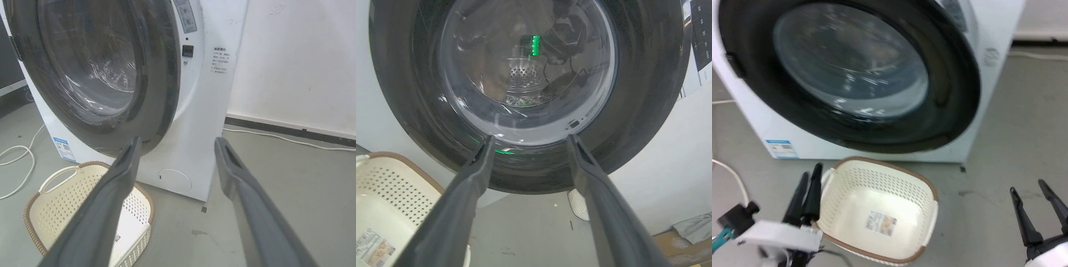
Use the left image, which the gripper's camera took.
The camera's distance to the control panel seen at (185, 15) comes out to thirty-three centimetres.
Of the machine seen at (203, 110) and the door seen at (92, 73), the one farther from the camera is the door.
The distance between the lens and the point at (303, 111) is eighty-six centimetres.
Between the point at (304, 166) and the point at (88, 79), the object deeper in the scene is the point at (304, 166).
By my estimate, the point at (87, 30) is forty-three centimetres from the camera.
